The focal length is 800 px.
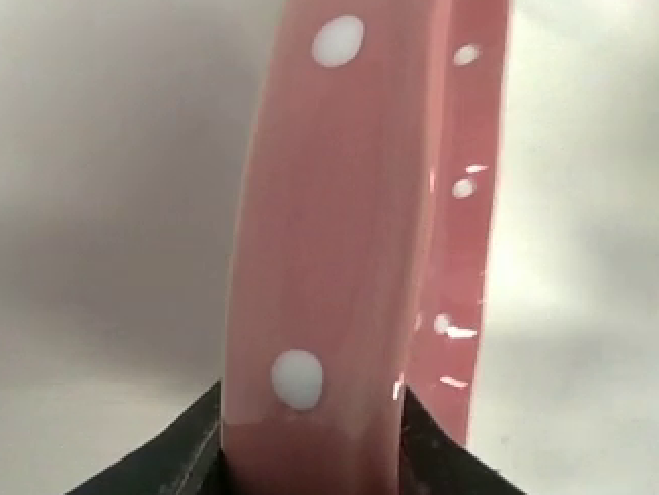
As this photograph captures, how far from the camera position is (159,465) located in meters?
0.097

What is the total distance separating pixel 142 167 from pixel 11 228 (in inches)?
1.80

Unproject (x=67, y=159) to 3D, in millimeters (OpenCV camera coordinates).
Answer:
(-79, -26, 243)

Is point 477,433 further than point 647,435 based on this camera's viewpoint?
No

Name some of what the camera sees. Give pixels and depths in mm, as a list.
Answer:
- pink plate [365,205]: 98 mm

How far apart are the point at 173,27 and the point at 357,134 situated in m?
0.176

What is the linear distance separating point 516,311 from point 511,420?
0.199 ft

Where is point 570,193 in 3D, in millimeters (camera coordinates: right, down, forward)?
(126, -28, 414)

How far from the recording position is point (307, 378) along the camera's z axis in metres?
0.097

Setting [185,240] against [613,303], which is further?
[613,303]

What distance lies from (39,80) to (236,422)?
167mm

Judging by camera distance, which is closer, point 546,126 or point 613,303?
point 546,126

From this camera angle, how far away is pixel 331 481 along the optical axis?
9.5 centimetres

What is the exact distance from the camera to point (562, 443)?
45.0 centimetres

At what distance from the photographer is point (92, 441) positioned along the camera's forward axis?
0.261 metres

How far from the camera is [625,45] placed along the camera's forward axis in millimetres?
424

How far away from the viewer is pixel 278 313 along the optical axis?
0.100 meters

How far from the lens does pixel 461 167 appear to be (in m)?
0.244
